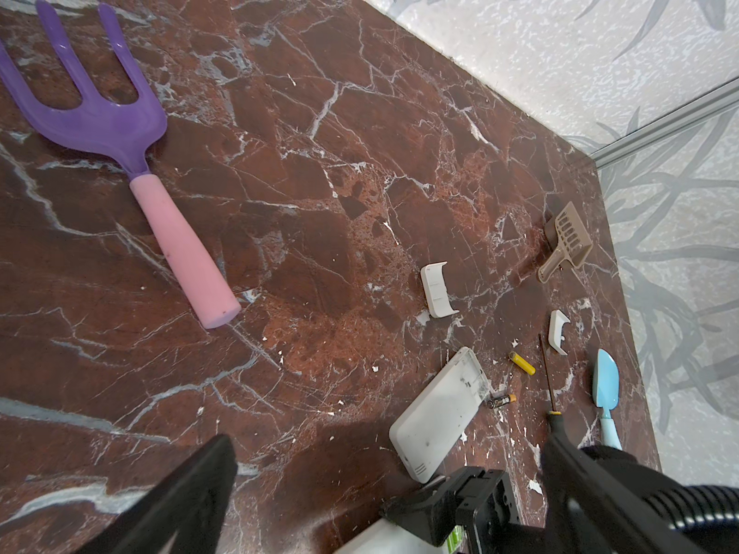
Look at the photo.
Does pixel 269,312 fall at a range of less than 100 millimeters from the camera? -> no
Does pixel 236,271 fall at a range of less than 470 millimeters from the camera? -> yes
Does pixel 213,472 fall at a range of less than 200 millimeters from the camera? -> yes
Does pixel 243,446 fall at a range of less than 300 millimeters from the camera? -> yes
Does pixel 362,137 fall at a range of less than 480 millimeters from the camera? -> yes
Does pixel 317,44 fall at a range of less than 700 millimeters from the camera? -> yes
